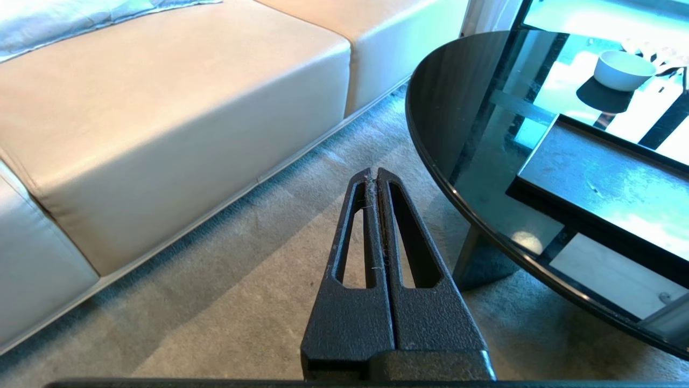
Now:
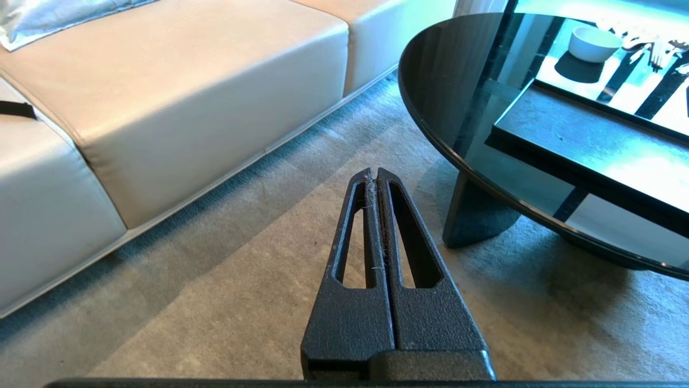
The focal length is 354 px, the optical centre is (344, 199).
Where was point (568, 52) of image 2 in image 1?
[593, 78]
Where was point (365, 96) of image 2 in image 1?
[368, 114]
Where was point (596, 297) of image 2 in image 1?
[622, 350]
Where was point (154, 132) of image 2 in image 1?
[126, 175]
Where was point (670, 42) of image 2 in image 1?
out of view
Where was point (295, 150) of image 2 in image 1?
[292, 174]
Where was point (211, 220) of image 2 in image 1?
[198, 256]
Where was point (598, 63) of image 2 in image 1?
[627, 92]
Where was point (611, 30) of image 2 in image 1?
[640, 53]
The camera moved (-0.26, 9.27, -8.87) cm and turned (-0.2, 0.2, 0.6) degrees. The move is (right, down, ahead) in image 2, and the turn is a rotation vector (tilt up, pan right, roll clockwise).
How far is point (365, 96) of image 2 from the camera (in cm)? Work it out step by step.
Same point in image 1: (368, 114)
Lens distortion: small
Without the rotation = (368, 114) rotated by (0.2, -0.2, -0.6) degrees = (366, 112)
Shift in y = 112 - 96 = 16 px
Pixels from centre = 112 - 199 = -87 px
Depth = (focal length * move down - pixels from centre * move ahead) / shift = (354 * 9.27 - (-87) * (-8.87)) / 16 = (3281.58 - 771.69) / 16 = 2509.89 / 16 = 156.9 cm
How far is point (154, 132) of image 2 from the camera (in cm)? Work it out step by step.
Same point in image 1: (126, 175)
Lens distortion: small
Without the rotation = (126, 175) rotated by (0.2, -0.2, -0.6) degrees = (124, 176)
Shift in y = 176 - 132 = 44 px
Pixels from centre = 176 - 199 = -23 px
Depth = (focal length * move down - pixels from centre * move ahead) / shift = (354 * 9.27 - (-23) * (-8.87)) / 44 = (3281.58 - 204.01) / 44 = 3077.57 / 44 = 69.9 cm
